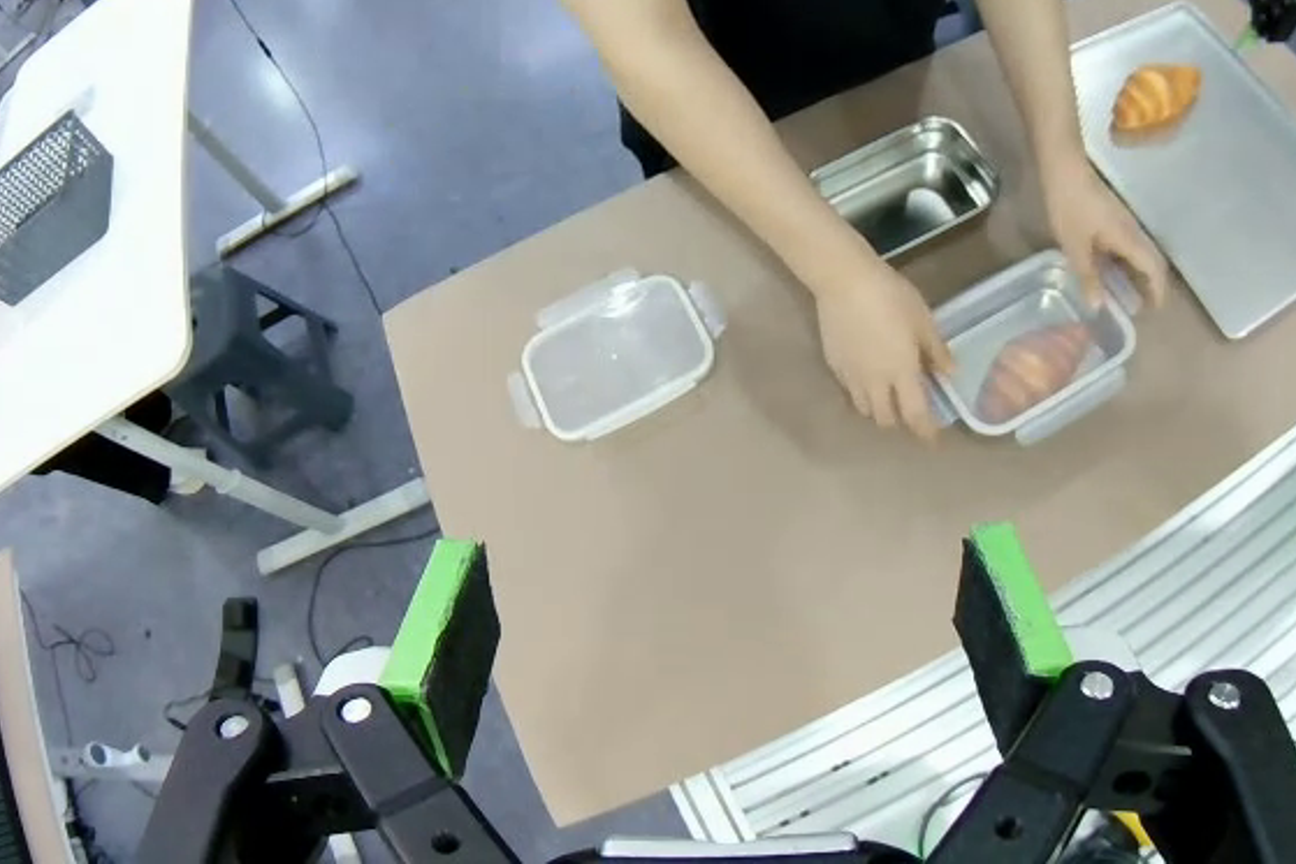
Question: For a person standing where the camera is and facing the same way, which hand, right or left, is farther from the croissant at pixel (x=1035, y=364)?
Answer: left

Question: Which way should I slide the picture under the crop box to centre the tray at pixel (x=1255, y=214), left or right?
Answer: left

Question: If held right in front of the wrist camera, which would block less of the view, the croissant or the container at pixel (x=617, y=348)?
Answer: the croissant

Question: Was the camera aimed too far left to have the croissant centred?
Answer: yes

